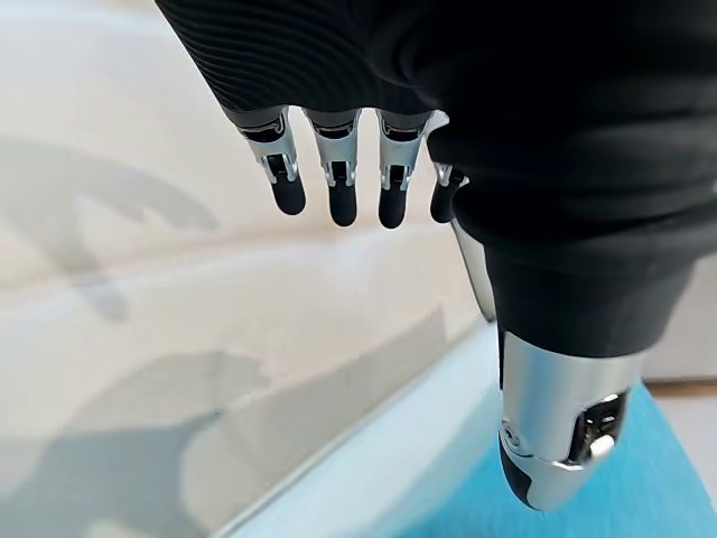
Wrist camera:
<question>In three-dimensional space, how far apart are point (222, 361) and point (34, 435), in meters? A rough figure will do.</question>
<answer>About 0.11 m</answer>
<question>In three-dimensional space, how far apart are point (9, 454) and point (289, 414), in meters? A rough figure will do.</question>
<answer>About 0.18 m</answer>
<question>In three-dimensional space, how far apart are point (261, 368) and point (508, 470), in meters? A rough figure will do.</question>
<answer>About 0.25 m</answer>
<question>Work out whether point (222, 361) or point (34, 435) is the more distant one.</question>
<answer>Point (222, 361)</answer>
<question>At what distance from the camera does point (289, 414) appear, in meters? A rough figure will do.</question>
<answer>About 0.31 m</answer>
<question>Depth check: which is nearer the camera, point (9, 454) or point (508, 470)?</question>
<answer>Point (508, 470)</answer>
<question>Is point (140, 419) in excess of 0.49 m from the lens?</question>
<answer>No</answer>
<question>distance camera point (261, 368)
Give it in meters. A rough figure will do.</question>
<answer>About 0.30 m</answer>
